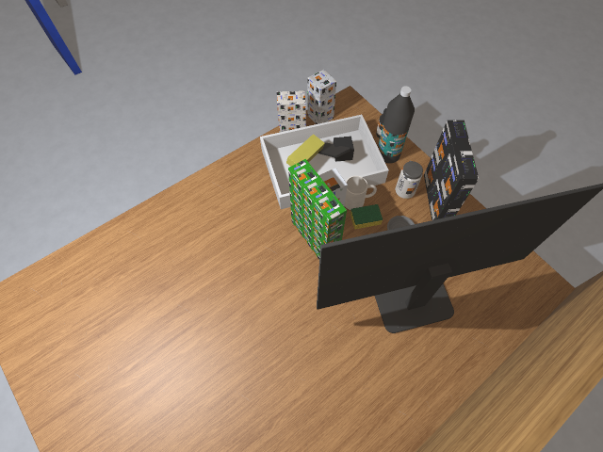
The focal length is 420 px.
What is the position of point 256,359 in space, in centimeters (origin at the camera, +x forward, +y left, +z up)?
(118.7, 12.4, -37.3)

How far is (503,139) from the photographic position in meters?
2.38

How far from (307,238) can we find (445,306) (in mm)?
469

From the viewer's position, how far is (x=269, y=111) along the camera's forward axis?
2.49 metres

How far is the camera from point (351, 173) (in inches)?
58.27

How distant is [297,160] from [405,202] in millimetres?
398

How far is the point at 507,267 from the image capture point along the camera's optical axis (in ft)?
4.28

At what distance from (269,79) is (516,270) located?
189.9 cm

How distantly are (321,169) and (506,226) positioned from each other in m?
0.73

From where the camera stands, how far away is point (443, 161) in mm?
1266

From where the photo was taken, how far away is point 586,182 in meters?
2.23

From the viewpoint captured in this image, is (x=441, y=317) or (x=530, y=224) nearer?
(x=530, y=224)

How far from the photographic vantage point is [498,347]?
1188 millimetres

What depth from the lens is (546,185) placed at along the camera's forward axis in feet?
7.30

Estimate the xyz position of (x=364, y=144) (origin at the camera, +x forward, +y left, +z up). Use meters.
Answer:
(1.542, -0.233, 0.303)

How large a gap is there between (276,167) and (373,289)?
0.63 m

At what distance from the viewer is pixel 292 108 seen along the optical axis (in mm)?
1429

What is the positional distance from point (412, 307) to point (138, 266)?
0.84m

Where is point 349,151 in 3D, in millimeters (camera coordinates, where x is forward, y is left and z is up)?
(1416, -163, 255)
